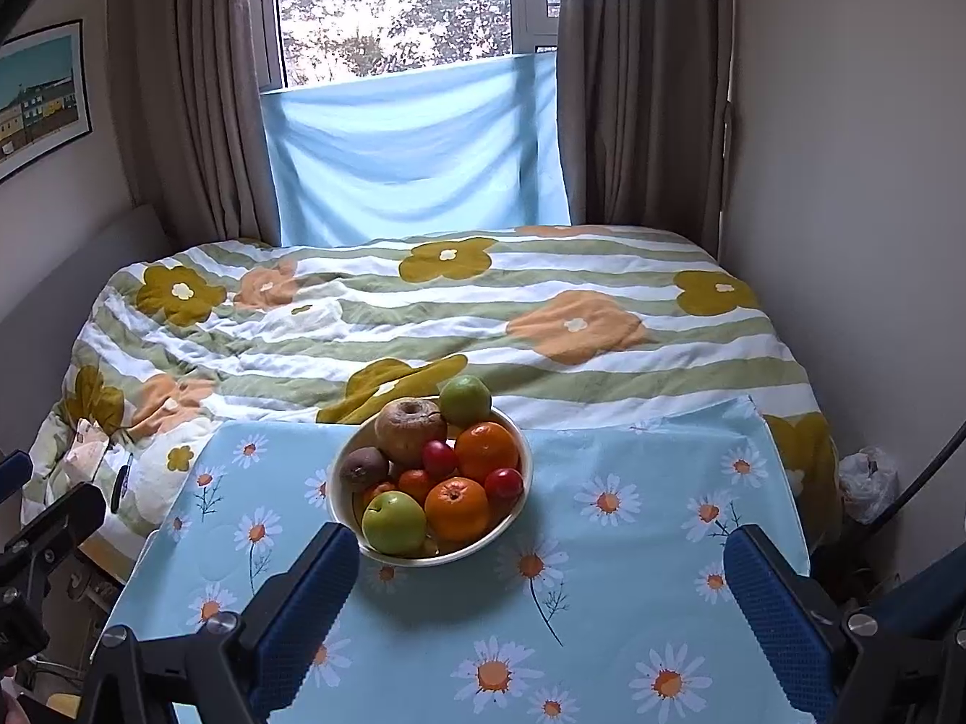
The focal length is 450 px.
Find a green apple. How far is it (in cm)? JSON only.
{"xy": [393, 522], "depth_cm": 33.5}
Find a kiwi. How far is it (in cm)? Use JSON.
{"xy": [364, 465], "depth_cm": 38.2}
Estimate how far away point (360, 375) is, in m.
0.859
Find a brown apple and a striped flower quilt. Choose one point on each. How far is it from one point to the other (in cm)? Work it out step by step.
Brown apple: at (411, 428), depth ≈ 40.0 cm
Striped flower quilt: at (463, 315), depth ≈ 99.1 cm
Gap across the image ≈ 23.3 cm
Depth gap = 99.1 − 40.0 = 59.1 cm
Straight-line distance = √(gap across the image² + depth gap²) = √(23.3² + 59.1²) = 63.5 cm
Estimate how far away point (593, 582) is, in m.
0.356
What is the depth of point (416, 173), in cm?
143.0
